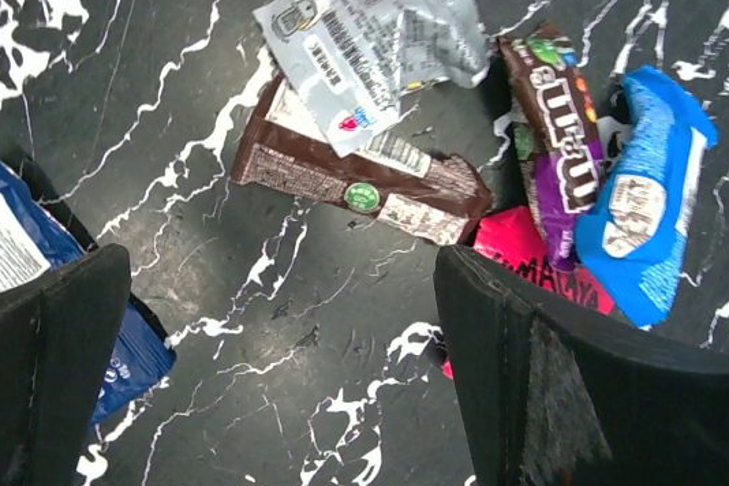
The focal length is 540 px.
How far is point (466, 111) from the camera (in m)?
0.28
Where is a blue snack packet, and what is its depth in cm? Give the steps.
Pixel: (631, 239)
Opposite edges: (604, 185), (691, 209)
Size in pixels = sqrt((691 - 604)^2 + (209 - 185)^2) = 90 px
True size ≈ 4.3 cm
Depth = focal length * true size / size in pixels = 540 * 4.3 / 90 = 25.8 cm
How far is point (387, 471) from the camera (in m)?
0.29
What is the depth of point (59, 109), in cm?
26.4
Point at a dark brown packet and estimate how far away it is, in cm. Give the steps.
Pixel: (440, 205)
Opposite edges: (249, 124), (474, 227)
Size in pixels = sqrt((474 - 249)^2 + (227 - 124)^2) = 247 px
True size ≈ 12.2 cm
Depth = focal length * true size / size in pixels = 540 * 12.2 / 247 = 26.7 cm
